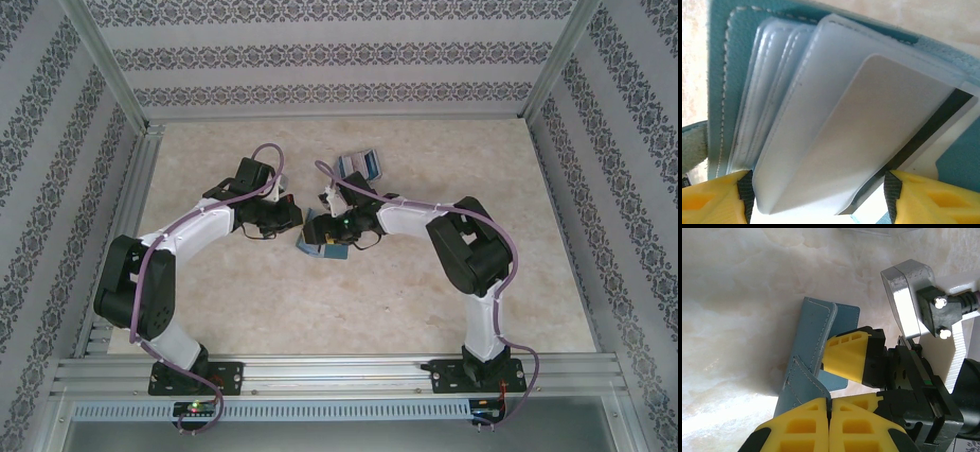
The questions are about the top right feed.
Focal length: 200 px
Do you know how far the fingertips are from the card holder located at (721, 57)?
6.8 centimeters
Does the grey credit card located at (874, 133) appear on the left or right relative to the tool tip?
Right
